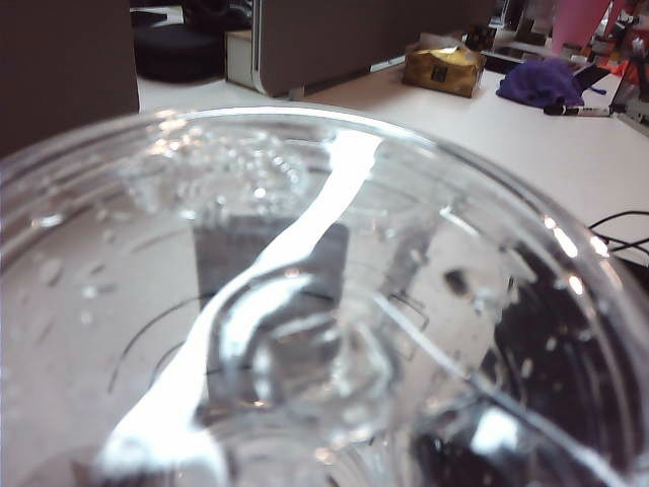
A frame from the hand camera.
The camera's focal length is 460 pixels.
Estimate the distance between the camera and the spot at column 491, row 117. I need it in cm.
approximately 76.6 cm
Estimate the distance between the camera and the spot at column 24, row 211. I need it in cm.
approximately 14.8 cm
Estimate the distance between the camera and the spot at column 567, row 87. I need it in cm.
approximately 84.0 cm
